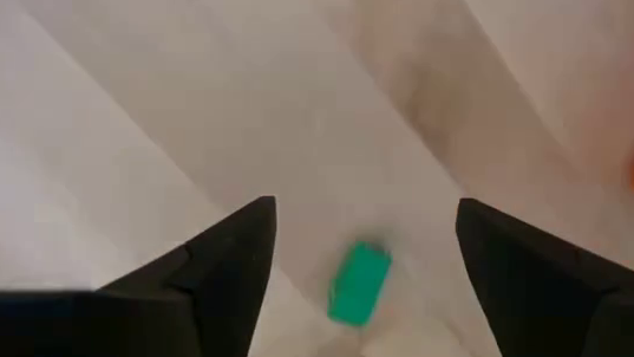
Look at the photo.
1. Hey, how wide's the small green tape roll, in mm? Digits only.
22
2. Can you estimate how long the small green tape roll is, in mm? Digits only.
36
